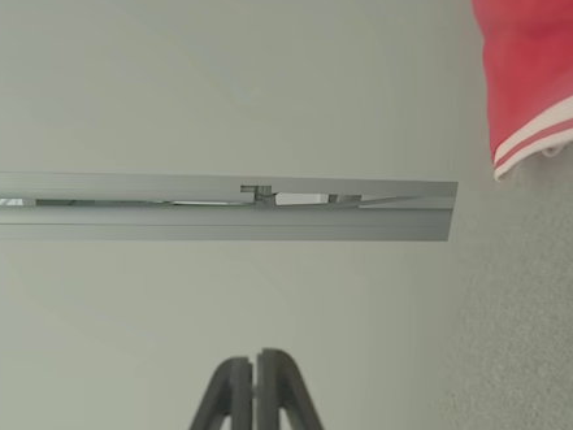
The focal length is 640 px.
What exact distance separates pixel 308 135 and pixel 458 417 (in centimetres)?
36.6

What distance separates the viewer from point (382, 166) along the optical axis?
694 mm

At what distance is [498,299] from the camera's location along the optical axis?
1.134ft

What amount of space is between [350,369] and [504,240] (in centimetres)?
46.1

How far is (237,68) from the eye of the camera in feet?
2.140

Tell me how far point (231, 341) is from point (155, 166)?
0.730ft

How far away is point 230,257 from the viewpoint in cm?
71.8

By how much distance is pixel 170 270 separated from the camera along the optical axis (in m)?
0.718

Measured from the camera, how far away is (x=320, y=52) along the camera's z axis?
0.650 m

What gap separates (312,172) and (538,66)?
0.441 metres

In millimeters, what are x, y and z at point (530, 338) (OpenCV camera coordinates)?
(113, 57, 299)

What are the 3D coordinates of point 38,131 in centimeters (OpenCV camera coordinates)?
(-25.9, -8.7, 65.8)

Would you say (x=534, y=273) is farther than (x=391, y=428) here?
No

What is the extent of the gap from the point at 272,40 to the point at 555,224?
1.386ft

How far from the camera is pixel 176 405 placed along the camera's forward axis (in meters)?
0.769

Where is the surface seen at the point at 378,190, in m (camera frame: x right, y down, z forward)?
(0.098, -0.026, 0.700)

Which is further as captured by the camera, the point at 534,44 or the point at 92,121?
the point at 92,121

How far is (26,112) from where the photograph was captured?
64.9 centimetres

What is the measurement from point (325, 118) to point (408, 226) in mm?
153

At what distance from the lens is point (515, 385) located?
31.3cm
